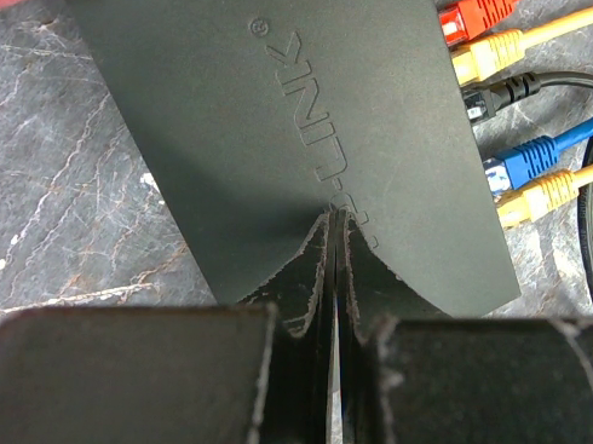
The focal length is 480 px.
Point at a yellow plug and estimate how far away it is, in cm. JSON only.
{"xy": [484, 57], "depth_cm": 16.5}
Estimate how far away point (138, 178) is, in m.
0.160
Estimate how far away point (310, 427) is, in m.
0.064
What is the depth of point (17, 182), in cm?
15.1
